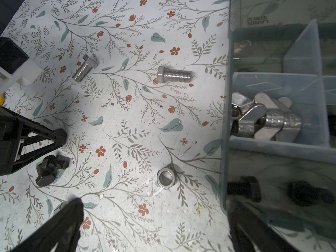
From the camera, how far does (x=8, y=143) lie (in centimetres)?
15.4

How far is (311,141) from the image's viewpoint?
14.7cm

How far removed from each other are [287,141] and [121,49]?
285mm

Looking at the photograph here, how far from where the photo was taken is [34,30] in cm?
33.8

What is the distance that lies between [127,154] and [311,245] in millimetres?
226

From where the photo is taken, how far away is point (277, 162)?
0.604ft

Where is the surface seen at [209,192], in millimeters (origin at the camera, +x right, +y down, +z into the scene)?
(50, 77, 188)

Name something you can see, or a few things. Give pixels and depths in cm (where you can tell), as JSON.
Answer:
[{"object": "silver nut", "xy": [166, 178], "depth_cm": 19.1}, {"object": "organizer case", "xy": [225, 154]}]

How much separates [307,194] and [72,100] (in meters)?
0.352

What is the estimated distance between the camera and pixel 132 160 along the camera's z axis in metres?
0.213

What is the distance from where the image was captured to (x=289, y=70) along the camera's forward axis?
0.197 meters

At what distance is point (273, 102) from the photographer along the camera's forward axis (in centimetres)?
17.1

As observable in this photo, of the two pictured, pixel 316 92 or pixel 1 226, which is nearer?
pixel 316 92

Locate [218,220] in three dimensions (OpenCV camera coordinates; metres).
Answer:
(0.059, 0.104, 0.179)

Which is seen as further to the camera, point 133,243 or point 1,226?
point 1,226

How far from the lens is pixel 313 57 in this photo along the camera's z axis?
0.156 meters

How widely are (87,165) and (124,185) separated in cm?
7.0

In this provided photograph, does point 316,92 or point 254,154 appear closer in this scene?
point 316,92
